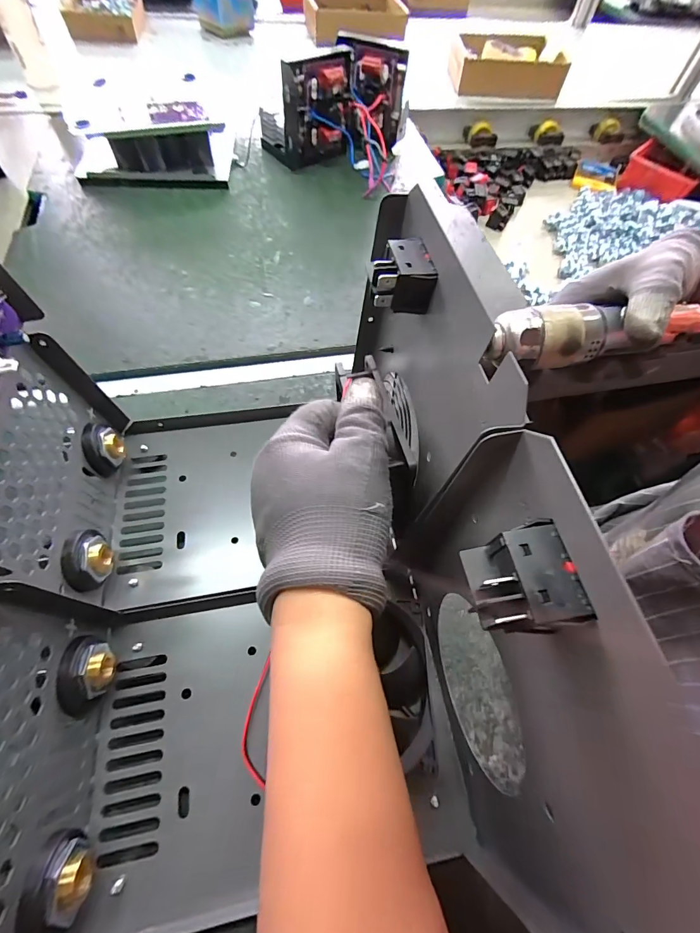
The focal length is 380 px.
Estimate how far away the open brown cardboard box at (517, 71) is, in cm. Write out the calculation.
Endpoints: (448, 61), (570, 69)
Real span ≈ 25.5 cm
Span in pixels = √((570 − 448)² + (69 − 61)²) = 122 px
Depth = focal length × real span ÷ span in pixels = 380 × 25.5 ÷ 122 = 79.4 cm
